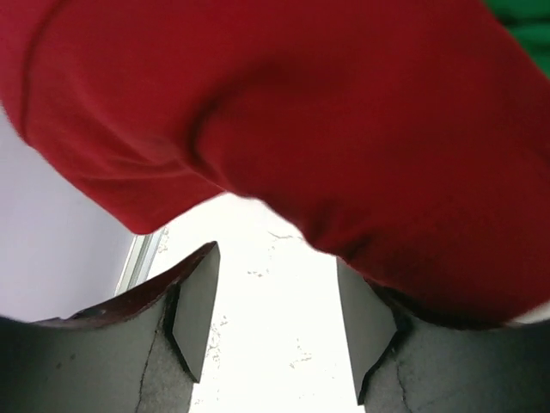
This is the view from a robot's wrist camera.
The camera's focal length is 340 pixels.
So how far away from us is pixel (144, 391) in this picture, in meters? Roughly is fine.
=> 0.07 meters
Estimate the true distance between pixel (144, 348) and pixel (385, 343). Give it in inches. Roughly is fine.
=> 2 inches
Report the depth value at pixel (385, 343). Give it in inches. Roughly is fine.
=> 3 inches
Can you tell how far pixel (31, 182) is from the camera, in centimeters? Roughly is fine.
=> 23 centimeters
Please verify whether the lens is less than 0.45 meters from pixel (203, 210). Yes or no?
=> yes
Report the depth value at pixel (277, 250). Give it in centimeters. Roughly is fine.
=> 27 centimeters
